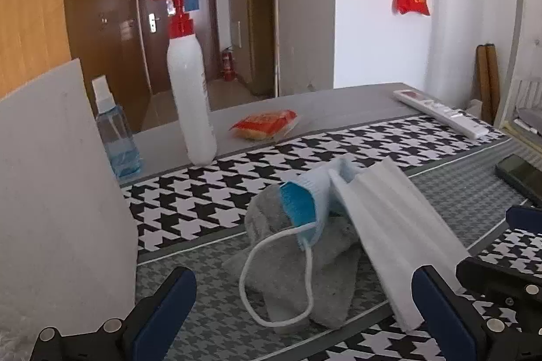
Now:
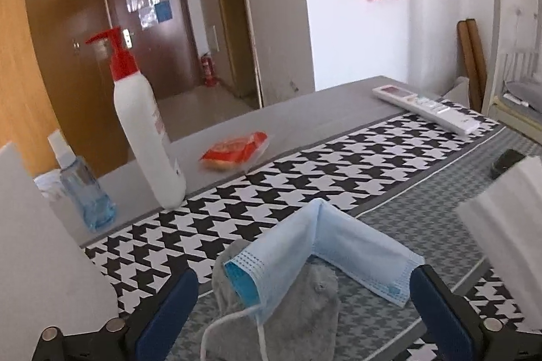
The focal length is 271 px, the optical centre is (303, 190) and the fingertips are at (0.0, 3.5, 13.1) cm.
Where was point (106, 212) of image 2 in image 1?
[134, 164]
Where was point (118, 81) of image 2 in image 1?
[174, 39]
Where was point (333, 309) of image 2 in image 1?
[354, 255]
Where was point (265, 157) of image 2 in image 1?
[293, 133]
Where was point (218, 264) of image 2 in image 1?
[252, 204]
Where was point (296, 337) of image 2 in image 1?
[321, 273]
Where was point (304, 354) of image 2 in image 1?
[327, 289]
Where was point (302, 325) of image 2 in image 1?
[327, 263]
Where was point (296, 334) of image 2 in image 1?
[321, 270]
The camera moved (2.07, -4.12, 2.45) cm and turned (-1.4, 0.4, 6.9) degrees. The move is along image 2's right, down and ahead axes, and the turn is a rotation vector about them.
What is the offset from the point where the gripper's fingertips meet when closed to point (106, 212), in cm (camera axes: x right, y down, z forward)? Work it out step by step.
Same point in image 1: (134, 164)
Lens distortion: too large to triangulate
Depth by eye ≈ 25.9 cm
Right of the camera ≈ -23.3 cm
Down from the camera ≈ 2.6 cm
Offset = (right, down, depth) - fingertips = (-23.3, 2.6, 25.9) - (0.0, 3.5, 13.1) = (-23.3, -0.9, 12.8) cm
Between the fingers? no
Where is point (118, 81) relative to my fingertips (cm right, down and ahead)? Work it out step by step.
Same point in image 1: (174, 39)
Lens distortion: too large to triangulate
Depth by eye ≈ 19.2 cm
Right of the camera ≈ -17.1 cm
Down from the camera ≈ -10.0 cm
Offset = (right, down, depth) - fingertips = (-17.1, -10.0, 19.2) - (0.0, 3.5, 13.1) = (-17.1, -13.5, 6.1) cm
Between the fingers? no
